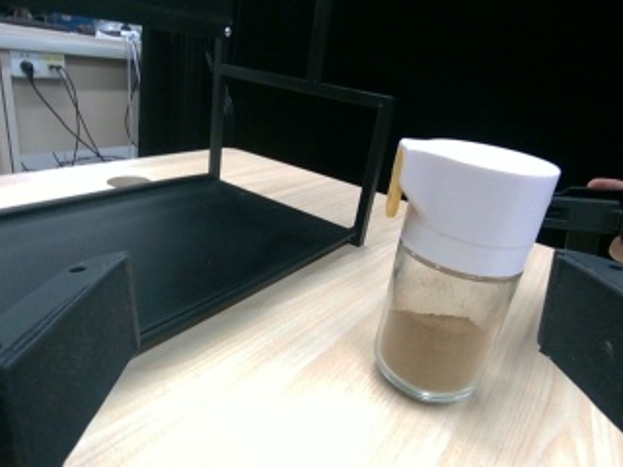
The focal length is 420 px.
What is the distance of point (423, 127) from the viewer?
1.05m

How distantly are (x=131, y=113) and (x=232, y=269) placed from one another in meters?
1.66

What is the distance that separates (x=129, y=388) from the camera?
208 mm

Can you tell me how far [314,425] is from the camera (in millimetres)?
205

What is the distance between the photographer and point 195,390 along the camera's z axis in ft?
0.70

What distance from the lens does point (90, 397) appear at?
0.08 metres

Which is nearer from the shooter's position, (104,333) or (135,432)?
(104,333)

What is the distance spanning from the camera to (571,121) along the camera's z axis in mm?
834

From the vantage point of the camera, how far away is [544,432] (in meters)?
0.22

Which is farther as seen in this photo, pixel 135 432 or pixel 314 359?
pixel 314 359

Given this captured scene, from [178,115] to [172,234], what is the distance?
1163mm

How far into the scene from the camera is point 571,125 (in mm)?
836

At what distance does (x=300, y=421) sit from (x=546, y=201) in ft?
0.50

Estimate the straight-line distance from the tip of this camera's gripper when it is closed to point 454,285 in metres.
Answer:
0.10

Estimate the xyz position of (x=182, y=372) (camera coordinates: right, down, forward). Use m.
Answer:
(-0.069, 0.074, 0.224)

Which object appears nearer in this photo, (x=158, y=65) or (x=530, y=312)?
(x=530, y=312)

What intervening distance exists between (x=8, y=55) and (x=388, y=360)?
1.64 meters

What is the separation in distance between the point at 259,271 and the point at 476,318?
0.568 ft

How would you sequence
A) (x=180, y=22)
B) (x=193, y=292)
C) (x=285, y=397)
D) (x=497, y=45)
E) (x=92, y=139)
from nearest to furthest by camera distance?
(x=285, y=397), (x=193, y=292), (x=180, y=22), (x=497, y=45), (x=92, y=139)

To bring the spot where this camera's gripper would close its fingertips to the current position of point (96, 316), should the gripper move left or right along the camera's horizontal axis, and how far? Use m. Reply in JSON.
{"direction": "left", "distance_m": 0.049}

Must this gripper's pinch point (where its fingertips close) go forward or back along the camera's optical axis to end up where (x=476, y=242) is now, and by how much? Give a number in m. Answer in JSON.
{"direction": "forward", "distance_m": 0.066}

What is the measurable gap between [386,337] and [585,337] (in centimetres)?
14.9

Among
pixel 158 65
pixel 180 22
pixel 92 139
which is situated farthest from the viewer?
pixel 92 139

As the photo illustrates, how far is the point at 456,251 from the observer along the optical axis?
0.607ft

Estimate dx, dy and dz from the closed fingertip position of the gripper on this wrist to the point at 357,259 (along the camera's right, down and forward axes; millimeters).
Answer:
(34, 16, 272)

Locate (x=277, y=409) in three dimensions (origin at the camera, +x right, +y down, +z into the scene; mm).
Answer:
(-17, 88, 210)

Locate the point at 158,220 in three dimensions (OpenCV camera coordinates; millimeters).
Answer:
(-141, -12, 386)
